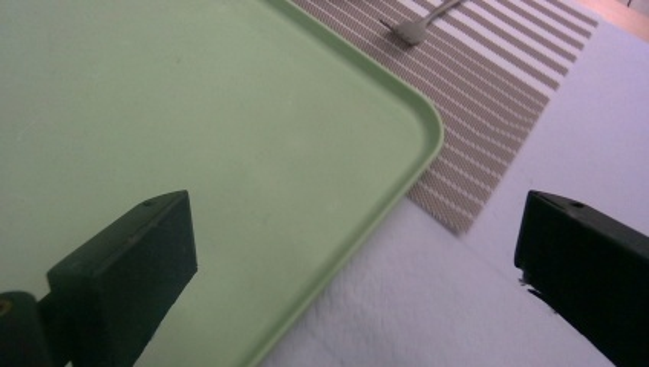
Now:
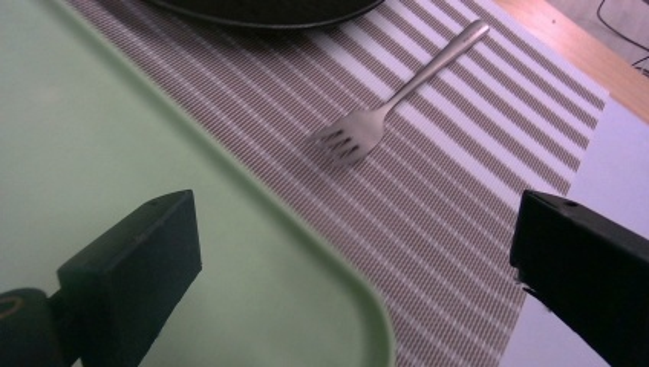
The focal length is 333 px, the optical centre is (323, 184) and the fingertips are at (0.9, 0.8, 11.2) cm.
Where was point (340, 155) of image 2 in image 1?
[397, 44]
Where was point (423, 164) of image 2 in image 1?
[455, 53]
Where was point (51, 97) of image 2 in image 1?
[227, 10]
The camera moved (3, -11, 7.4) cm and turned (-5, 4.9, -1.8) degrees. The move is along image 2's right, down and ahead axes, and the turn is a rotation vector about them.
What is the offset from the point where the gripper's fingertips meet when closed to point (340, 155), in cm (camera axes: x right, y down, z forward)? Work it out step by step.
In image 1: (397, 44)
Lens distortion: small
With the camera's turn undone = (397, 44) rotated by (5, -4.9, 1.8) degrees = (375, 13)
Parallax in y = 13 - 155 = -142 px
Pixels from centre = 13 - 184 = -171 px
Depth = (focal length · move down - pixels from centre · move ahead) / parallax = (333 · (-11) - (-171) · 7.4) / (-142) = (-3663 - (-1265.4)) / (-142) = -2397.6 / (-142) = 16.9 cm
Right of the camera = (x - centre x) · depth / focal length = (340 - 323) · 16.9 / 333 = 0.9 cm
Down from the camera = (y - centre y) · depth / focal length = (155 - 184) · 16.9 / 333 = -1.5 cm
Offset = (right, down, depth) - fingertips = (0.9, -1.5, 16.9) - (0.9, 0.8, 11.2) = (0.0, -2.3, 5.7) cm
If I closed now, would that point be between the fingertips? no
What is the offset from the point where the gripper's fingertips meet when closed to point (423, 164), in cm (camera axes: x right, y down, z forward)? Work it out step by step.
In image 1: (455, 53)
Lens distortion: small
With the camera's turn undone = (455, 53) rotated by (5, -4.9, 1.8) degrees = (432, 27)
Parallax in y = 27 - 164 = -137 px
Pixels from centre = 27 - 184 = -157 px
Depth = (focal length · move down - pixels from centre · move ahead) / parallax = (333 · (-11) - (-157) · 7.4) / (-137) = (-3663 - (-1161.8)) / (-137) = -2501.2 / (-137) = 18.3 cm
Right of the camera = (x - centre x) · depth / focal length = (423 - 323) · 18.3 / 333 = 5.5 cm
Down from the camera = (y - centre y) · depth / focal length = (164 - 184) · 18.3 / 333 = -1.1 cm
Offset = (right, down, depth) - fingertips = (5.5, -1.1, 18.3) - (0.9, 0.8, 11.2) = (4.6, -1.9, 7.1) cm
If I closed now, would that point be between the fingertips? no
